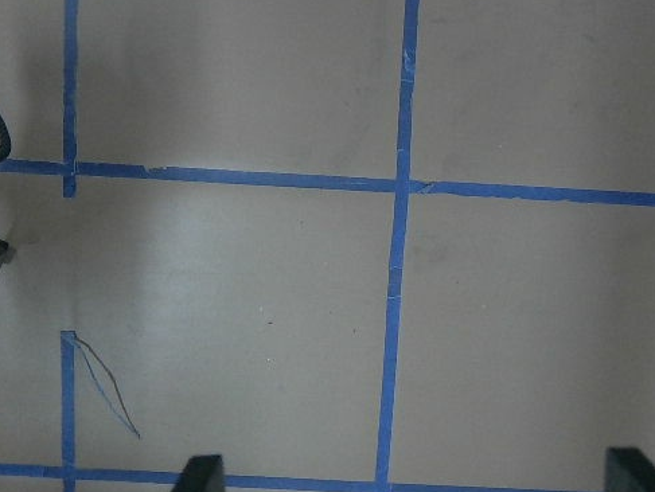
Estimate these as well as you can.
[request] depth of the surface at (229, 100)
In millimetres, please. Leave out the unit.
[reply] 458
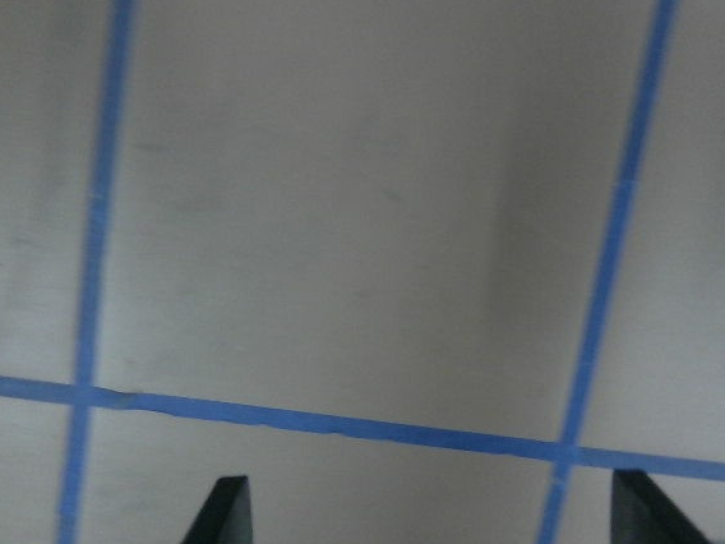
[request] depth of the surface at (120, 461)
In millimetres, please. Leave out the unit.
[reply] 292
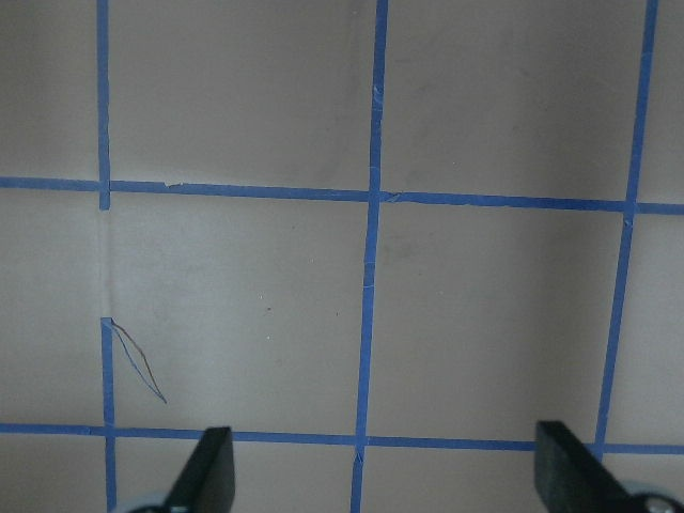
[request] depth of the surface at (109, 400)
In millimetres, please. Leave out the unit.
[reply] 481
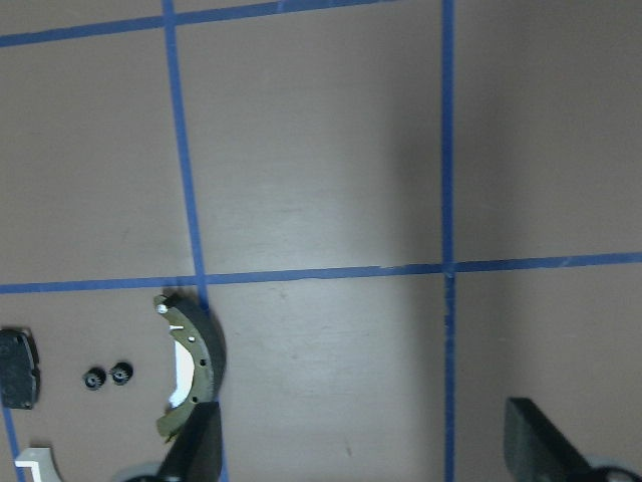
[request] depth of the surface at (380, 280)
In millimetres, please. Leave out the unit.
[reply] 441
